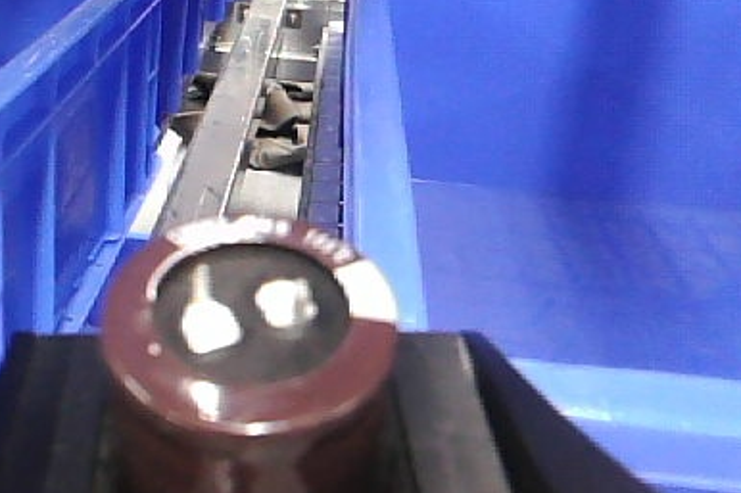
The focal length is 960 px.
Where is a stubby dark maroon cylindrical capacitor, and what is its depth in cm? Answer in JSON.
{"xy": [248, 338], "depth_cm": 9.3}
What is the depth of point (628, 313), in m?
0.520
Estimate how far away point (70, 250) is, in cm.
46.4
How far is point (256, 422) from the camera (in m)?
0.084
